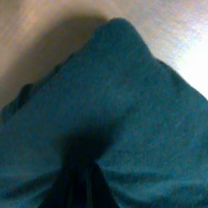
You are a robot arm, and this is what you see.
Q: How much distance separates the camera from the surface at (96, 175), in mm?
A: The camera is 77 millimeters from the surface at (96, 175).
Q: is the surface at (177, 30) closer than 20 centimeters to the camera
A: Yes.
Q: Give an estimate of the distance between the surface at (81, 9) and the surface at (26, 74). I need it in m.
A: About 0.044 meters apart.
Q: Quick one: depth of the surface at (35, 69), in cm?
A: It's roughly 9.9 centimeters from the lens.
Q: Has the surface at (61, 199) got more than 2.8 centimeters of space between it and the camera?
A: Yes.
